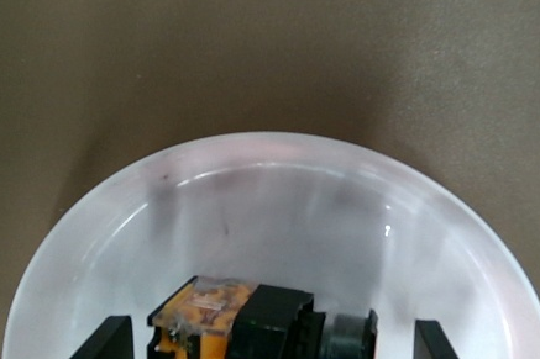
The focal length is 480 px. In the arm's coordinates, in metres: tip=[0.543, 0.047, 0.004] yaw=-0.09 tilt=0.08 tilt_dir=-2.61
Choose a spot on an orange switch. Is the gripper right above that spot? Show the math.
Orange switch: at (263, 352)
Going straight down, the gripper lands at: (277, 331)
Offset right in the picture ≈ -0.001 m
Offset up in the picture ≈ 0.008 m (measured in the arm's xy plane; from this camera angle, the point appears below the landing spot)
Picture right, in the arm's axes = (cos(yaw), sin(yaw)) = (cos(-0.09), sin(-0.09)) = (0.996, -0.090)
Picture up, in the arm's axes = (-sin(yaw), cos(yaw)) = (0.090, 0.996)
Move = offset right × picture right + offset up × picture up = -0.001 × (0.996, -0.090) + 0.008 × (0.090, 0.996) = (0.000, 0.008) m
Target = tip + move = (0.543, 0.047) + (0.000, 0.008) = (0.543, 0.055) m
Length of the move = √(0.000² + 0.008²) = 0.008 m
Lined up (within 0.02 m)? 0.008 < 0.02, so yes
